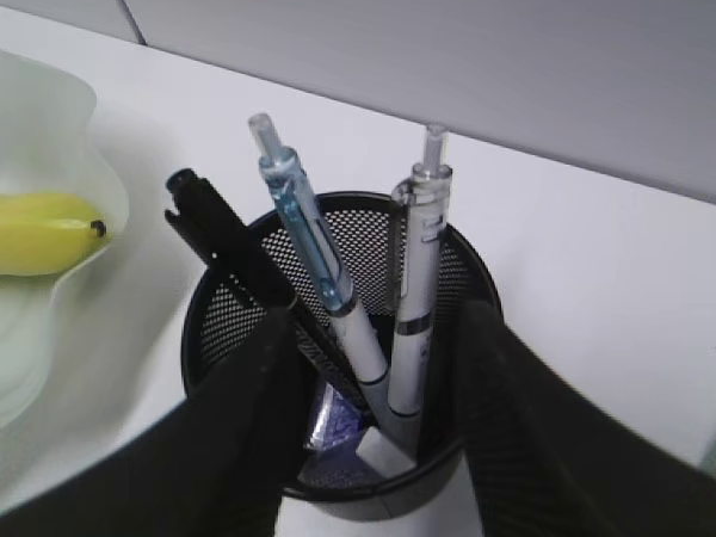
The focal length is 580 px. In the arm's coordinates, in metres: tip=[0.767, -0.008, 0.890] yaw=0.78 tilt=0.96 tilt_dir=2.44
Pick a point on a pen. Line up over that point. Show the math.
Pen: at (282, 172)
Spot straight below the gripper: (402, 424)
Offset right in the image: about -0.021 m
Offset up in the image: about 0.039 m
Image right, in the arm's axes = (cos(yaw), sin(yaw)) = (cos(0.78), sin(0.78)) = (0.711, 0.703)
Image up, in the arm's axes = (-sin(yaw), cos(yaw)) = (-0.703, 0.711)
Move = offset right * image right + offset up * image up = -0.021 * (0.711, 0.703) + 0.039 * (-0.703, 0.711) = (-0.042, 0.013) m
Goal = tip + move = (0.767, -0.008) + (-0.042, 0.013) = (0.725, 0.005) m
Distance to move = sqrt((-0.042)^2 + 0.013^2) = 0.044 m
Lined up before the move (within 0.02 m)? 0.044 >= 0.02, so no
